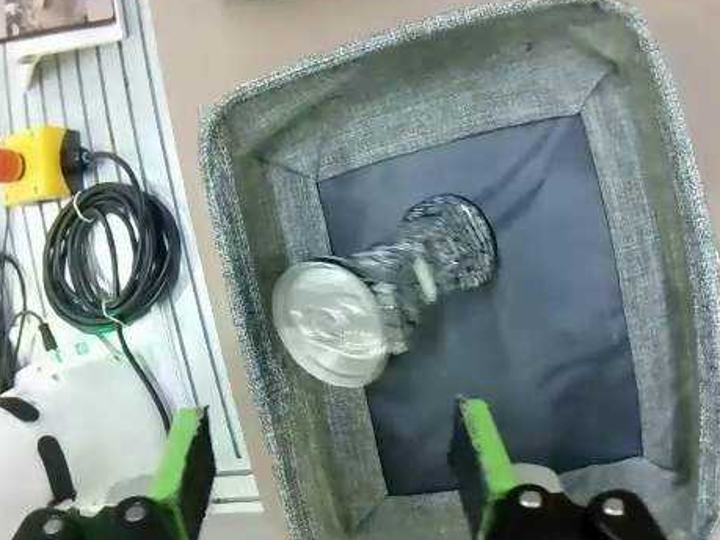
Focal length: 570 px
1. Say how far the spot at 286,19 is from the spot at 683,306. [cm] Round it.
29 centimeters
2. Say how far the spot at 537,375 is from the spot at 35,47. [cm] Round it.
54 centimeters
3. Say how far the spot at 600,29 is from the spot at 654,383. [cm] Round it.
19 centimeters
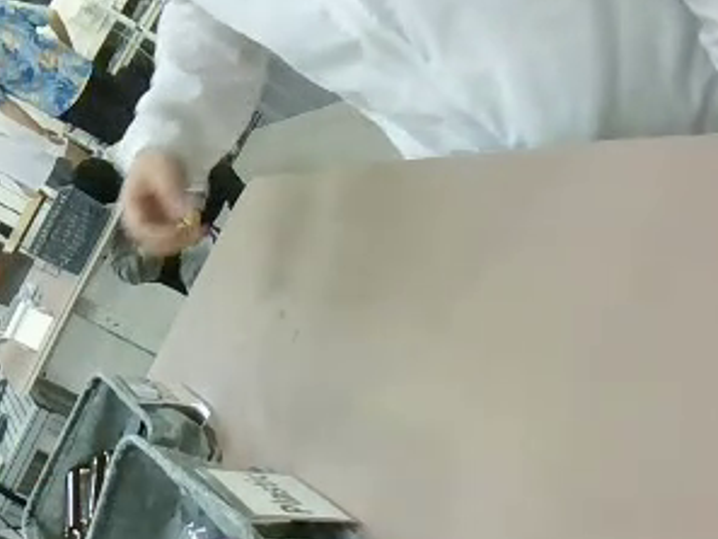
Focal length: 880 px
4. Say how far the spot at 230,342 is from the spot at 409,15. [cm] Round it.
43 centimeters
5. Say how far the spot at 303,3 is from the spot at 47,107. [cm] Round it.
374 centimeters
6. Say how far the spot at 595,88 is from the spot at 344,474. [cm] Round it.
35 centimeters
